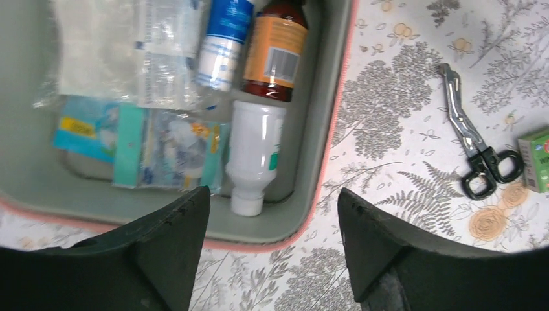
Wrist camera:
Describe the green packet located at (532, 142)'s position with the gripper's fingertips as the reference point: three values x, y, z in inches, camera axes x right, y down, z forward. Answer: 9.9, -1.4, 4.6
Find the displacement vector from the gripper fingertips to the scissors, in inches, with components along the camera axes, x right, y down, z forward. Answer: 8.5, -0.7, 5.2
